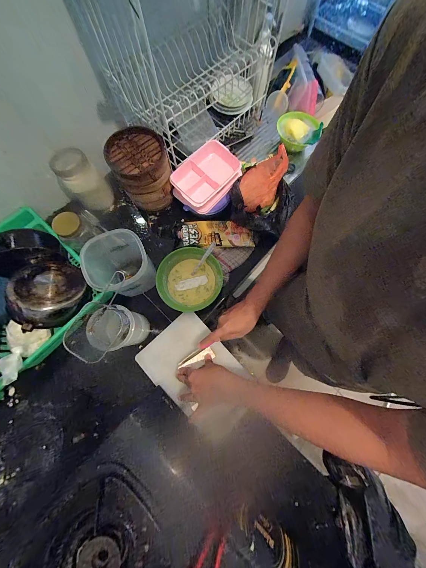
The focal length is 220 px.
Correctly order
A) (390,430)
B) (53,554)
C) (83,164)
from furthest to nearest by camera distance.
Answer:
1. (83,164)
2. (53,554)
3. (390,430)

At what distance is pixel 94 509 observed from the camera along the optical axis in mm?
445

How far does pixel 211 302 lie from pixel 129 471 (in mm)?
374

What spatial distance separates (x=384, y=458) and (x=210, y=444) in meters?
0.349

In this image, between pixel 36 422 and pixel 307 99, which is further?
pixel 307 99

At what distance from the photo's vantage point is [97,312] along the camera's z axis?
0.488 meters

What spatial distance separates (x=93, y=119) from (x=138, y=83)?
0.166 meters

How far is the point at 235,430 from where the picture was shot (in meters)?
0.532

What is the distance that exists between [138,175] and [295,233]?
0.405m

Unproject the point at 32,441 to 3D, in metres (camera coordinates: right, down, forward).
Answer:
(-0.428, 0.371, 0.587)

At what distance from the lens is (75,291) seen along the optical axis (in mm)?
554

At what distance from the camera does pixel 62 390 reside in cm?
62.0

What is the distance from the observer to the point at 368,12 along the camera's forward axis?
2.317 ft

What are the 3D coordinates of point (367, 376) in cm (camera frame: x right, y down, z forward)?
(24.9, 14.6, 34.4)

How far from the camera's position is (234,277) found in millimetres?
601

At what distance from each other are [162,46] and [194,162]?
28.9cm

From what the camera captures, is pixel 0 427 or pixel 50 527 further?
pixel 0 427

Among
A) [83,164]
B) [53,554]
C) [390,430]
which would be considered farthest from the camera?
[83,164]

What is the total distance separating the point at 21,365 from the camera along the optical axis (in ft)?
1.728

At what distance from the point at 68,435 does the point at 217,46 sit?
1.196m

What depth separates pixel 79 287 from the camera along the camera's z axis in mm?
562

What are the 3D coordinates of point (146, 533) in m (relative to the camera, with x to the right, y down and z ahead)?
(-0.114, 0.435, 0.430)
